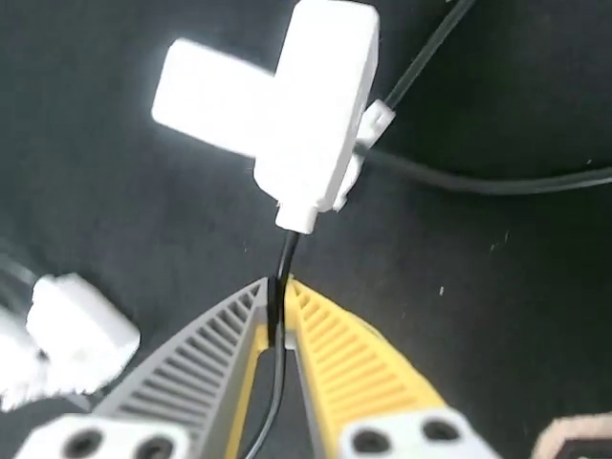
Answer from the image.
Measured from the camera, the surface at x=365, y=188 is 16.8 centimetres away.
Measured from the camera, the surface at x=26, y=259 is 23.3 centimetres away.
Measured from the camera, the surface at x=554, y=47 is 14.2 centimetres away.
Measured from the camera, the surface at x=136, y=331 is 21.0 centimetres away.
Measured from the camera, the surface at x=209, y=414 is 8.1 centimetres away.
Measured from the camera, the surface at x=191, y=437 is 7.5 centimetres away.
